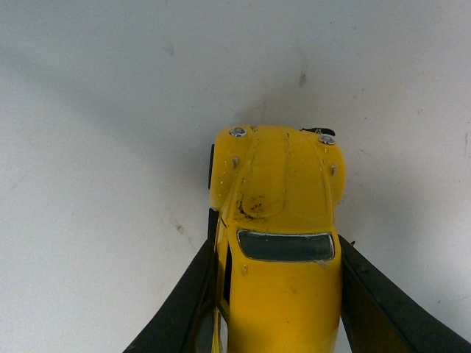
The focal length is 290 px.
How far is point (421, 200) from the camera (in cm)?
12.6
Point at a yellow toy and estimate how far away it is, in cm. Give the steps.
Location: (277, 184)
Edge pixels: (215, 239), (338, 239)
Apparent size = 338 - 215 = 123 px
Actual size ≈ 3.5 cm
Depth = focal length · actual size / apparent size = 290 · 3.5 / 123 = 8.3 cm
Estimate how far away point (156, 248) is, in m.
0.11
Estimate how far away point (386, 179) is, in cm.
12.3
